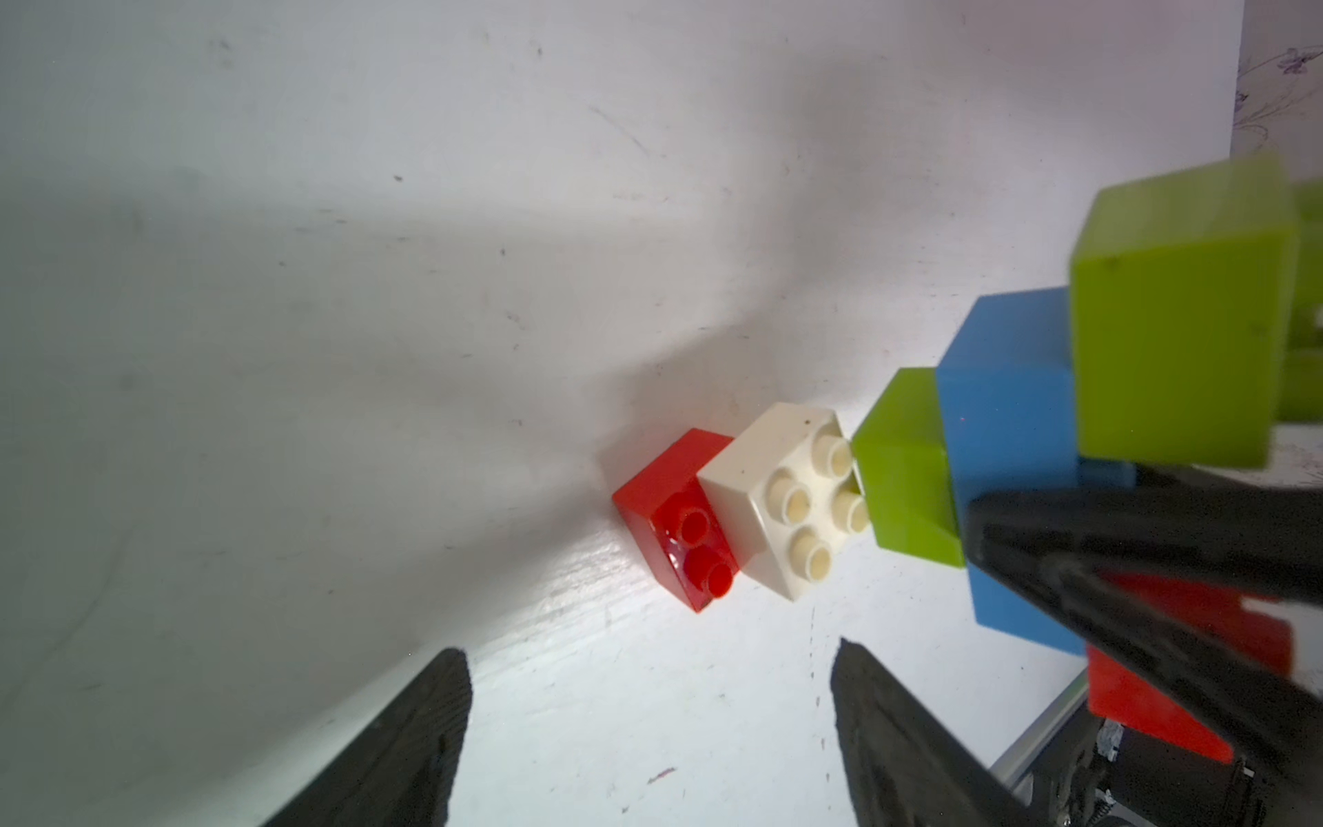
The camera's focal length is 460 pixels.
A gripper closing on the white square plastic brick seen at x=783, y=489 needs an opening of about 3.3 centimetres.
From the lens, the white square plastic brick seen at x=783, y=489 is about 10.0 centimetres away.
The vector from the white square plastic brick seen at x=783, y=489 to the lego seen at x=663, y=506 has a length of 2.7 centimetres.
